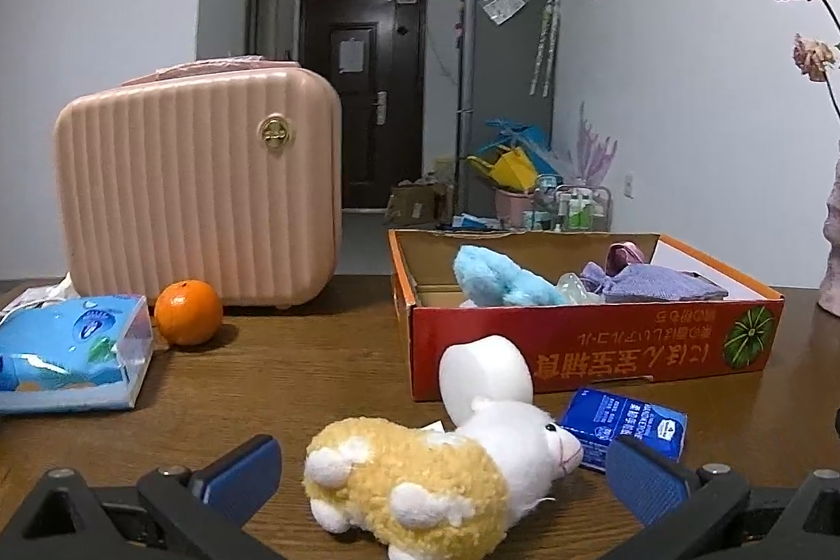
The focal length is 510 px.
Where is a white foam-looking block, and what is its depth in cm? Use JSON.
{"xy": [486, 376], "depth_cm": 28.0}
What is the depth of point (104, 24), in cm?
197.3
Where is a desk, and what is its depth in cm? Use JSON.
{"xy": [285, 376], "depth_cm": 37.5}
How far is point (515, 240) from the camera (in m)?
0.55
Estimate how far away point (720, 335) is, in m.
0.37
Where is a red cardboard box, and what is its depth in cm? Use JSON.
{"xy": [585, 356], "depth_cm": 35.3}
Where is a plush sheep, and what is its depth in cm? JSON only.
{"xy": [442, 489], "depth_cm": 19.0}
